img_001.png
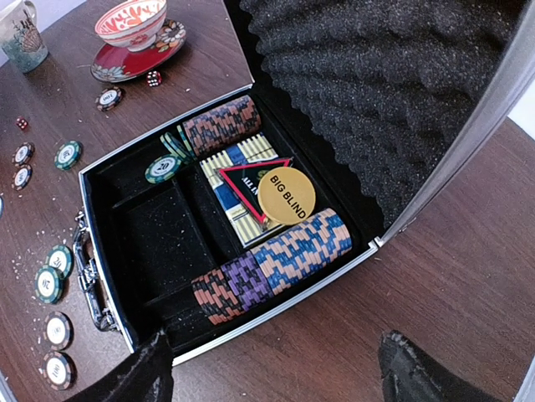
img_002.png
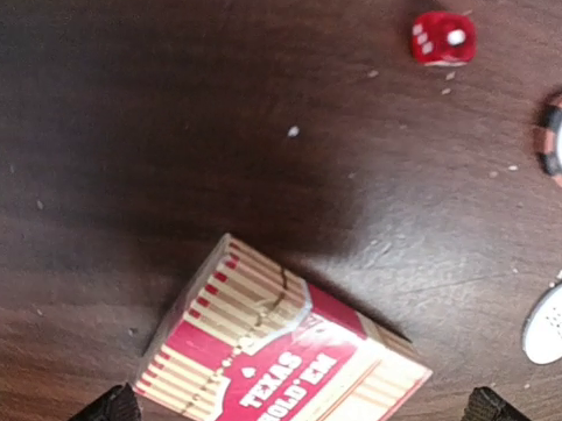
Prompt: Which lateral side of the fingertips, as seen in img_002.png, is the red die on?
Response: Right

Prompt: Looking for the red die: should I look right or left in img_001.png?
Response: Left

